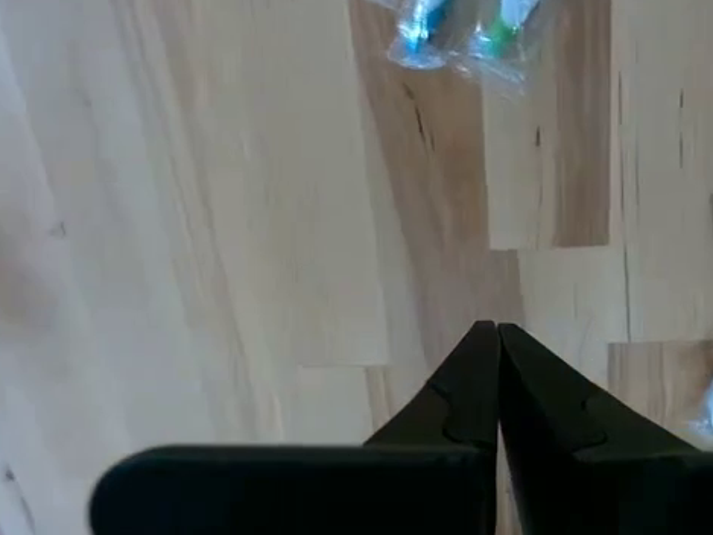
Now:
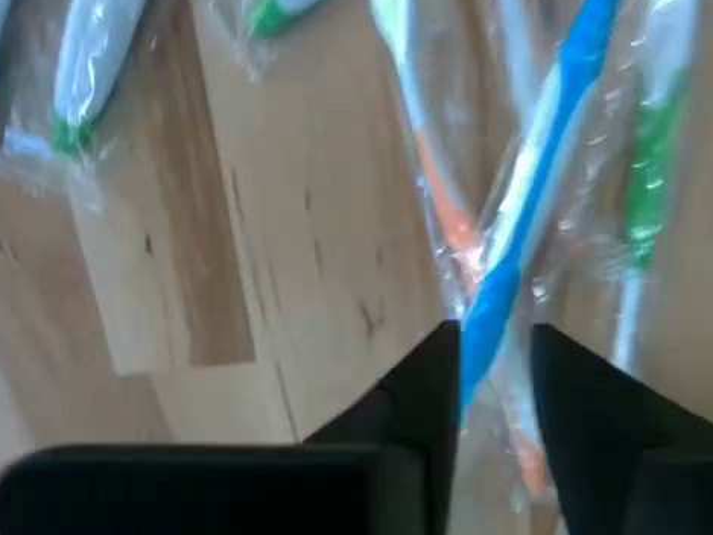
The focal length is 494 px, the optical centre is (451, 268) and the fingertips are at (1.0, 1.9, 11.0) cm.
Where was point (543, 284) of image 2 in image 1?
out of view
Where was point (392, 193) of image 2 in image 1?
out of view
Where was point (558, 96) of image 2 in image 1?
out of view
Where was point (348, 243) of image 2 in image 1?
[711, 142]
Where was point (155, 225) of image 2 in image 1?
[546, 119]
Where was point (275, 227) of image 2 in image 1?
[648, 124]
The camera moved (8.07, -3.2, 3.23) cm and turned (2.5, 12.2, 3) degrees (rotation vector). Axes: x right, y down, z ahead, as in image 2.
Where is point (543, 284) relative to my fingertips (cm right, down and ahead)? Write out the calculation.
Match in image 1: out of view, so can't triangulate
Depth ~ 16.0 cm
Right of the camera = (x - centre x) * depth / focal length = (543 - 451) * 16.0 / 494 = 3.0 cm
Down from the camera = (y - centre y) * depth / focal length = (284 - 268) * 16.0 / 494 = 0.5 cm
From the fingertips = (right, down, depth) - fingertips = (3.0, 0.5, 16.0) - (1.0, 1.9, 11.0) = (2.0, -1.4, 5.0) cm
Between the fingers? no
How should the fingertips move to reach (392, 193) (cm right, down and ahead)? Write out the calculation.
Match in image 1: out of view, so can't triangulate
Depth ~ 14.9 cm
Right of the camera = (x - centre x) * depth / focal length = (392 - 451) * 14.9 / 494 = -1.8 cm
Down from the camera = (y - centre y) * depth / focal length = (193 - 268) * 14.9 / 494 = -2.3 cm
From the fingertips = (right, down, depth) - fingertips = (-1.8, -2.3, 14.9) - (1.0, 1.9, 11.0) = (-2.8, -4.2, 3.9) cm
Between the fingers? no
